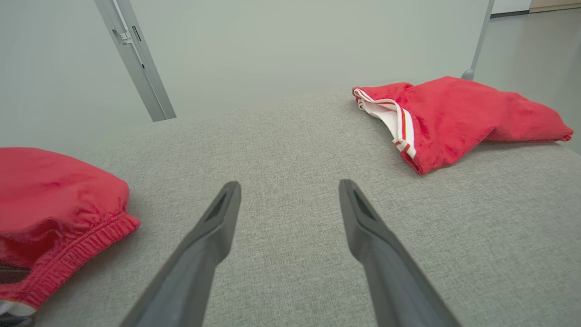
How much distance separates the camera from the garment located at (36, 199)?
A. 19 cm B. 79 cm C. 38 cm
A
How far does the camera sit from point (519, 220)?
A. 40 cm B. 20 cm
B
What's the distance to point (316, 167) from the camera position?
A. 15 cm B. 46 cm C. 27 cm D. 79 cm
C
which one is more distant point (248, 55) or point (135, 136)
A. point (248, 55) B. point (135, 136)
A
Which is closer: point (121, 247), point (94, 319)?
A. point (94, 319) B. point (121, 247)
A
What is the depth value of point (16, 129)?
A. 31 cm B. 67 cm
B
